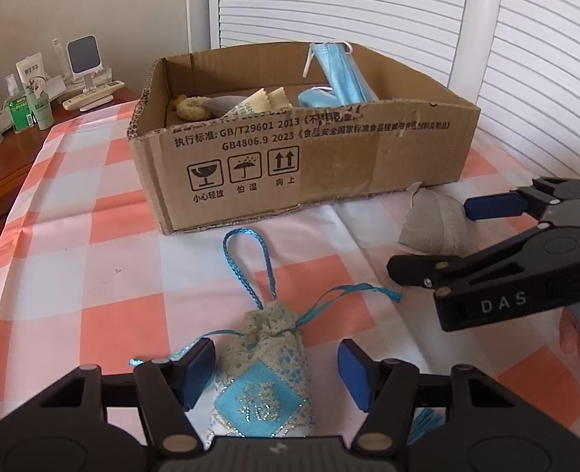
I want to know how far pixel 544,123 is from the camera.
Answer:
34.5 centimetres
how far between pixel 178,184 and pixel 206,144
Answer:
3.1 centimetres
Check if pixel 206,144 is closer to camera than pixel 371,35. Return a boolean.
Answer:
true
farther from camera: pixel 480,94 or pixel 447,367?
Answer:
pixel 480,94
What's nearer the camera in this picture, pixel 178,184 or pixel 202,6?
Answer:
pixel 178,184
